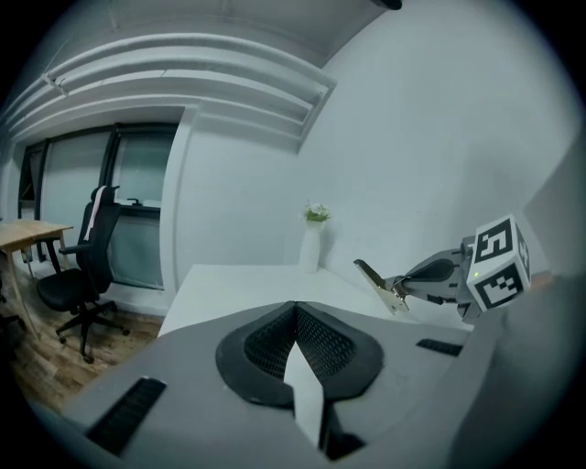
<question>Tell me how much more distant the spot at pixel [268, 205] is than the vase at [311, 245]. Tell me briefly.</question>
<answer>I'd say 55.0 cm.</answer>
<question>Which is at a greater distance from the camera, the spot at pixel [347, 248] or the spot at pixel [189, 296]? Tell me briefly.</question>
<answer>The spot at pixel [347, 248] is farther.</answer>
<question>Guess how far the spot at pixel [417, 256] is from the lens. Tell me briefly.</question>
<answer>Approximately 32.8 cm.</answer>
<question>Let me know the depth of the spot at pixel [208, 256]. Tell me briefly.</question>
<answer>The spot at pixel [208, 256] sits about 101.4 cm away.</answer>
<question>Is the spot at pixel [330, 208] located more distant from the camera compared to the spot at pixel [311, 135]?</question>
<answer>No</answer>
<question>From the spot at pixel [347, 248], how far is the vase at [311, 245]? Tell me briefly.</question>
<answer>~16.1 cm</answer>
